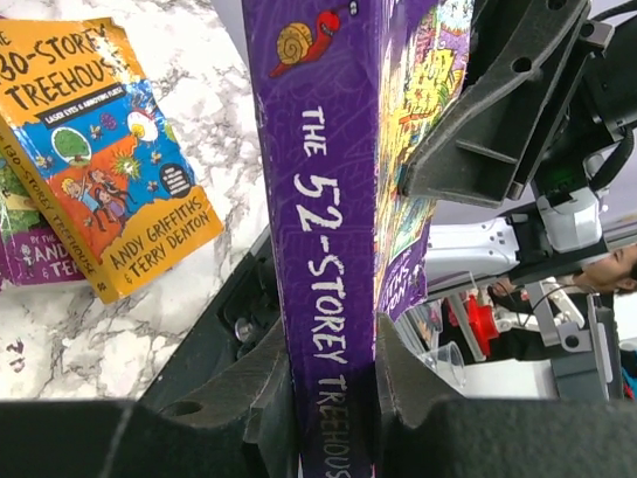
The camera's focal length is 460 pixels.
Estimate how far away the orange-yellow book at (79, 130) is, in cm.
31.5
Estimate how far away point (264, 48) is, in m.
0.069
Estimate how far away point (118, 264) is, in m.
0.329
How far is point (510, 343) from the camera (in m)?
1.560
